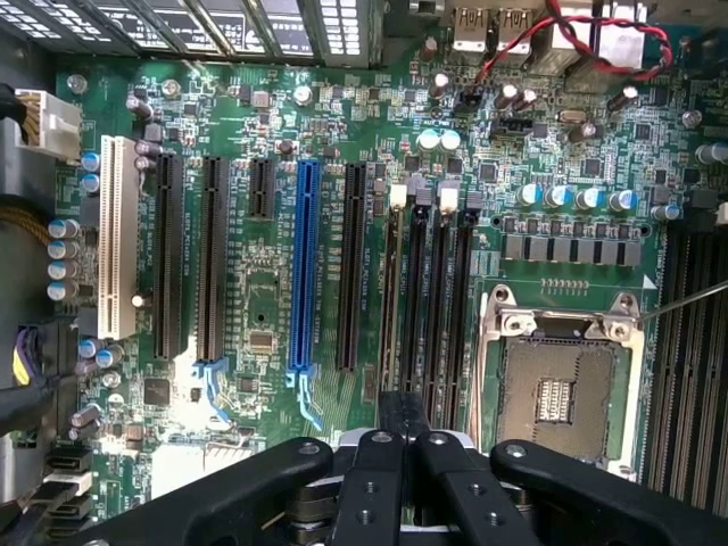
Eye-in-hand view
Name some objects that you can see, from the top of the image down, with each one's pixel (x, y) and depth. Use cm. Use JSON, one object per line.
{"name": "white power connector", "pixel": [59, 121], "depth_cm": 17.9}
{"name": "green motherboard", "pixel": [545, 193], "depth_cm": 19.5}

